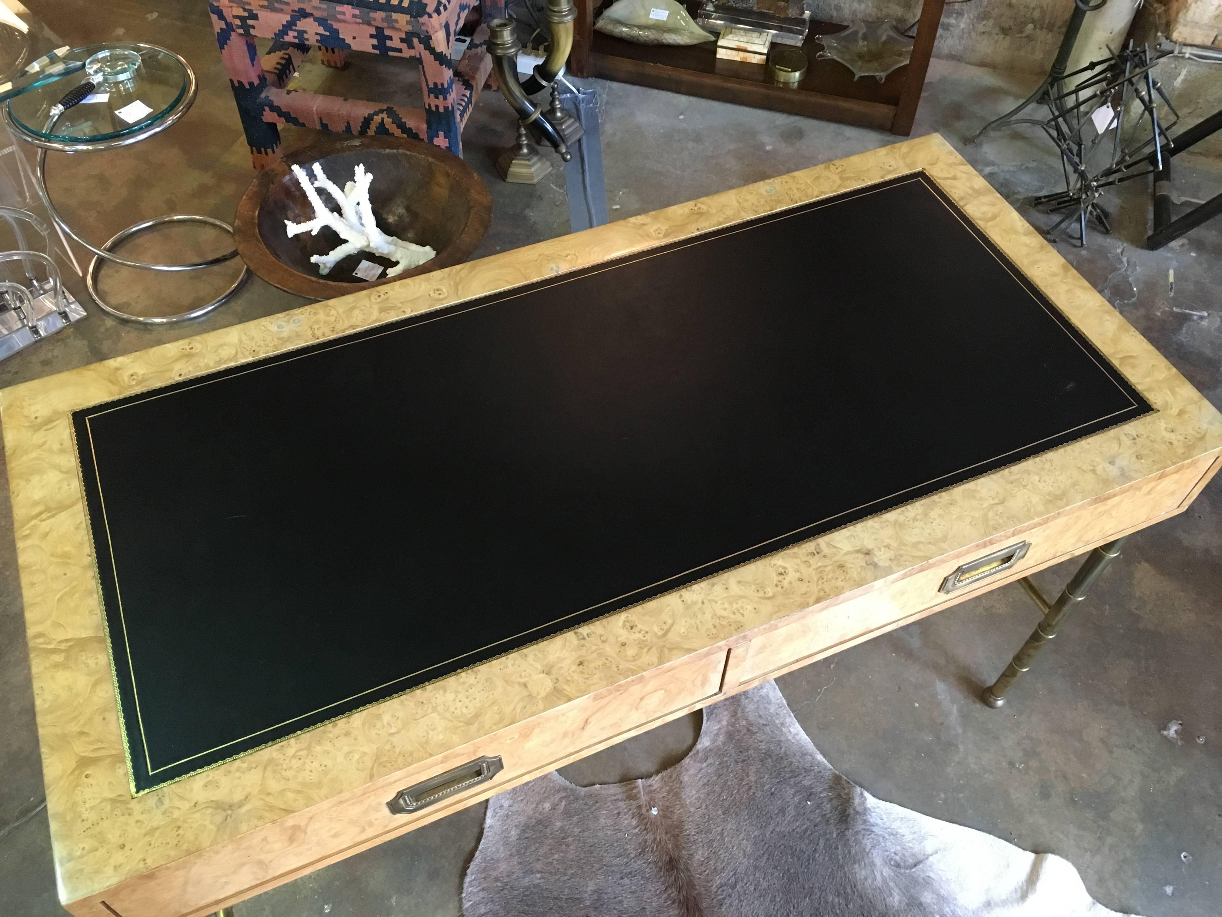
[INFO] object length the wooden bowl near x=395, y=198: 0.44m.
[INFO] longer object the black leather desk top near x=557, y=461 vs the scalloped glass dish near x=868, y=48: The black leather desk top.
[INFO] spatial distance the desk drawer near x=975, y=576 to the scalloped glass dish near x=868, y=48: 1.88m.
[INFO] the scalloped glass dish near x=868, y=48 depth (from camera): 3.12m.
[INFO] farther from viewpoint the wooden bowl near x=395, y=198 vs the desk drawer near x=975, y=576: The wooden bowl.
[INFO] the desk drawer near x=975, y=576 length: 0.66m.
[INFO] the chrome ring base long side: 0.34m.
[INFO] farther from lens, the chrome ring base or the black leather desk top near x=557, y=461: The chrome ring base.
